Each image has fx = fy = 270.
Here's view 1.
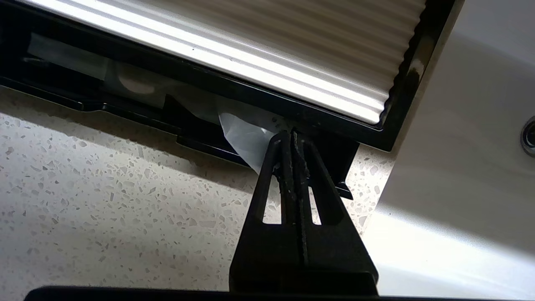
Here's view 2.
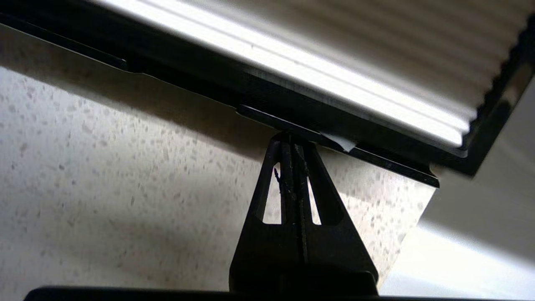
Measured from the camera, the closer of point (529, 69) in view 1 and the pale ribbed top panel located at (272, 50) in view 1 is the pale ribbed top panel located at (272, 50) in view 1.
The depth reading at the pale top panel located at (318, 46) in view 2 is 3.6 inches.
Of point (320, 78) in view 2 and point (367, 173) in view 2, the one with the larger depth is point (367, 173) in view 2.
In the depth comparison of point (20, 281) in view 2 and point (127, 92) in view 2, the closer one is point (127, 92) in view 2.
